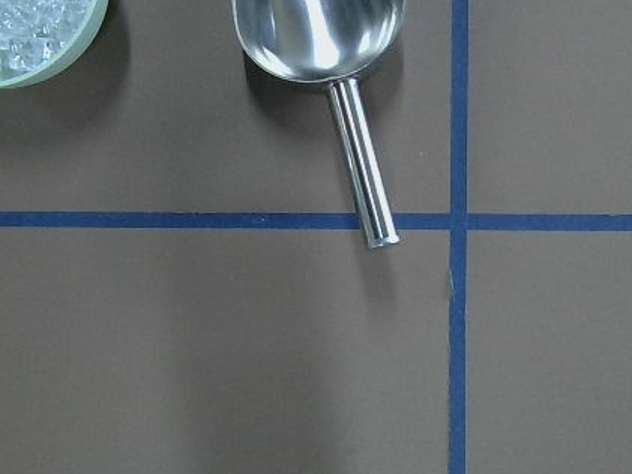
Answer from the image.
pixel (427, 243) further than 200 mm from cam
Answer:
yes
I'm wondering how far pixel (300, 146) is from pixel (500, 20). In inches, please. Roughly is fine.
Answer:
~6 in
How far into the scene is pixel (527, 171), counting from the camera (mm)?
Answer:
~415 mm
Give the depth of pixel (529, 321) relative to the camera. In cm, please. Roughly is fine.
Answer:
~41 cm
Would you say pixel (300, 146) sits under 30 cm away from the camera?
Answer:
no
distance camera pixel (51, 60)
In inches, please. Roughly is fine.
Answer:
~15 in
